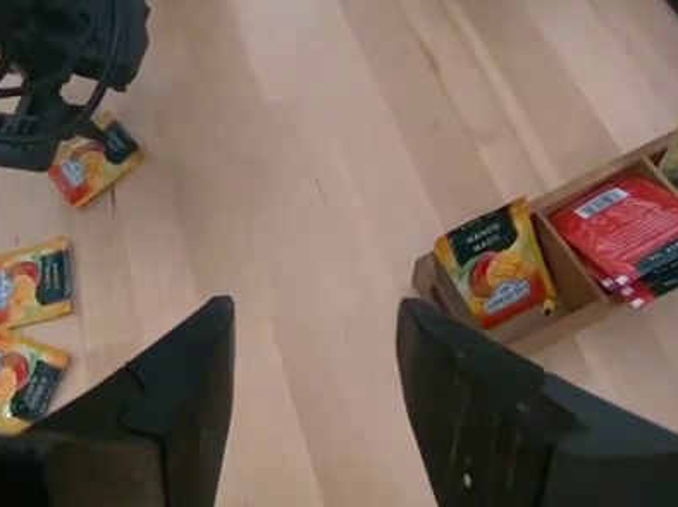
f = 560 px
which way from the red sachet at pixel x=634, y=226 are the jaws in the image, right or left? left
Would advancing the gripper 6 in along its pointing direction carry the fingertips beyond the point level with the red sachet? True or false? false
